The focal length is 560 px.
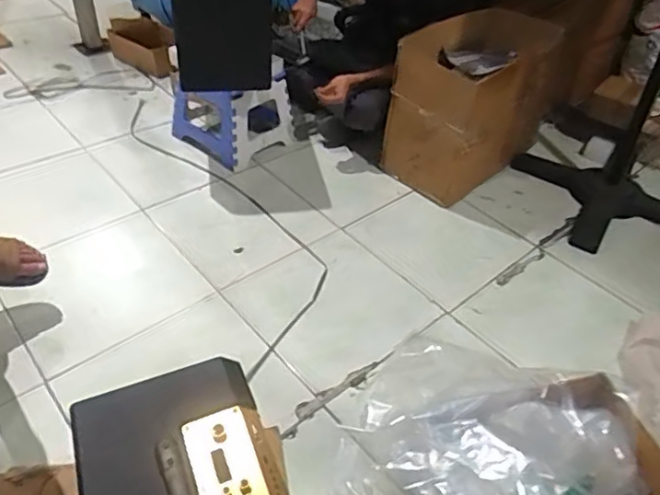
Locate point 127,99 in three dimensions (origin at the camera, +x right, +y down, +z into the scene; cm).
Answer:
(-72.5, -53.3, 203.1)

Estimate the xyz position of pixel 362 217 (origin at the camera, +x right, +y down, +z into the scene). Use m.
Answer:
(0.094, -0.087, 1.606)

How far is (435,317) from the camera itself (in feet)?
4.461

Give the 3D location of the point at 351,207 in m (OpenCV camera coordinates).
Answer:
(0.064, -0.119, 1.642)

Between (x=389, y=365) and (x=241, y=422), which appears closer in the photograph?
(x=241, y=422)

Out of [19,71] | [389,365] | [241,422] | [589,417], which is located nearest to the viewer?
[241,422]

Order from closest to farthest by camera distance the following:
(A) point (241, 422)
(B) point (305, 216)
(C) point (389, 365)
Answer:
(A) point (241, 422), (C) point (389, 365), (B) point (305, 216)

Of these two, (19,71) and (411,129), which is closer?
(411,129)

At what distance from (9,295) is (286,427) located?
70.6 cm

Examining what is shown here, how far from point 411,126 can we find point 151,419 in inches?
43.60

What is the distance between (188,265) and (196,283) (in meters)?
0.060

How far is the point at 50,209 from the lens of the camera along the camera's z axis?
166.0 cm

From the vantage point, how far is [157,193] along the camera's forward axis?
1688 millimetres

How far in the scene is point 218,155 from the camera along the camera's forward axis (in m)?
1.741

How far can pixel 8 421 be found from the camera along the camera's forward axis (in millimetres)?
1111

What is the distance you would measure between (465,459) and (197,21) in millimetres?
1226

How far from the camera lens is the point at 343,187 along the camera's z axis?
1725 millimetres

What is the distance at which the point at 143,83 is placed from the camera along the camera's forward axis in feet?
6.874

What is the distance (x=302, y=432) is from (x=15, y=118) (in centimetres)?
151.3

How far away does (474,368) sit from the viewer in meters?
1.220

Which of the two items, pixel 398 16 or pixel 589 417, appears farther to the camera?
pixel 398 16

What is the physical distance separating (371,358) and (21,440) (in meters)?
0.680

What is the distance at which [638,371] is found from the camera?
1.189 meters
